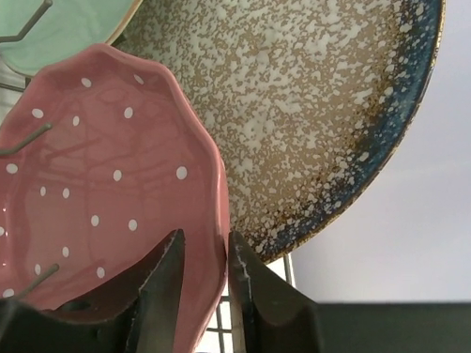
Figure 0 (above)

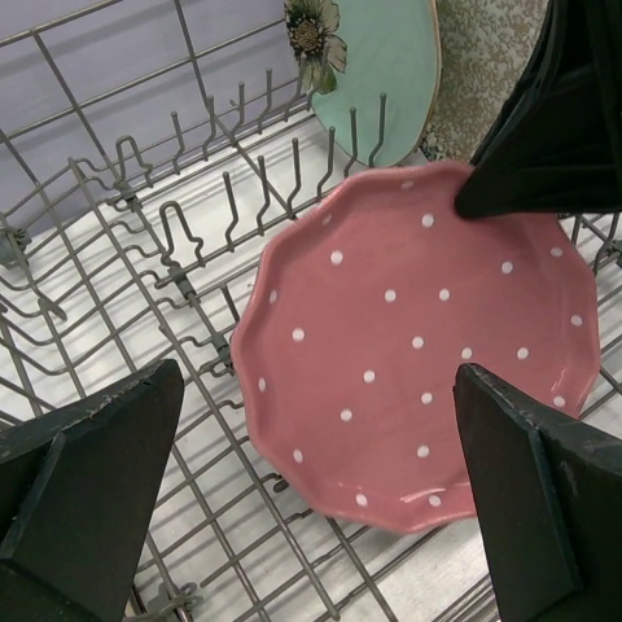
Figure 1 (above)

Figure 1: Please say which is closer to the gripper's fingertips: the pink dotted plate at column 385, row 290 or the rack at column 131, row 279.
pink dotted plate
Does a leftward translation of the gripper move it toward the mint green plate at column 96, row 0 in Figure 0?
yes
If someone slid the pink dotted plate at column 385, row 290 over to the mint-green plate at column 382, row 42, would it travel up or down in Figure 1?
up
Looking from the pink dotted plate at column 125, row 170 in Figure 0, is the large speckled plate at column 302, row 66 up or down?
up
